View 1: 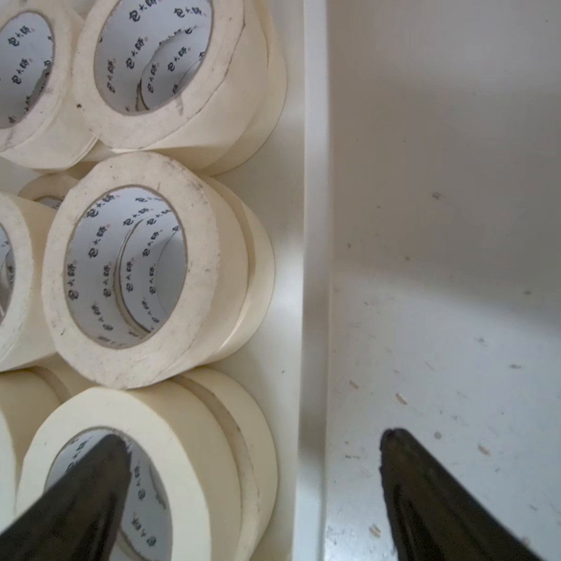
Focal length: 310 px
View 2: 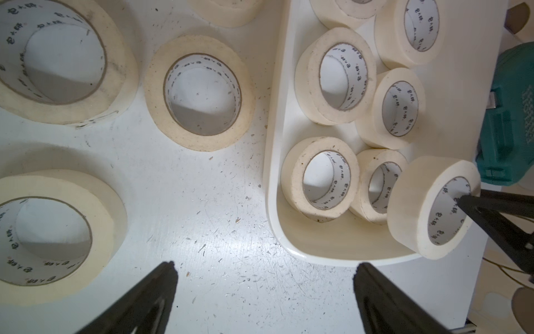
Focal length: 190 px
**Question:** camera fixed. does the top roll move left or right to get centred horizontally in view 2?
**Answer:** left

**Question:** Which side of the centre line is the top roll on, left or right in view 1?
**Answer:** left

